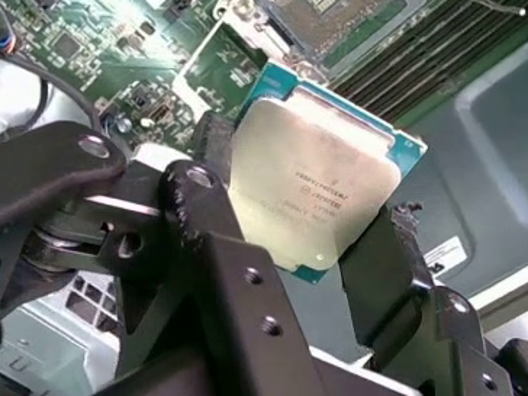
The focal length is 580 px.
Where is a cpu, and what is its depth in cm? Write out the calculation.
Location: (321, 184)
Opposite edges: (232, 138), (374, 217)
Span in the image = sqrt((374 - 232)^2 + (217 - 138)^2) = 162 px
Physical span: about 4.1 cm
Distance = focal length * physical span / span in the image = 580 * 4.1 / 162 = 14.7 cm
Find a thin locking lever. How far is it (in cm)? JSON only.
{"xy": [488, 5], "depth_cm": 28.9}
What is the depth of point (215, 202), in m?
0.107
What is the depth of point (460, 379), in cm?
9.1
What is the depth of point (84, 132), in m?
0.107
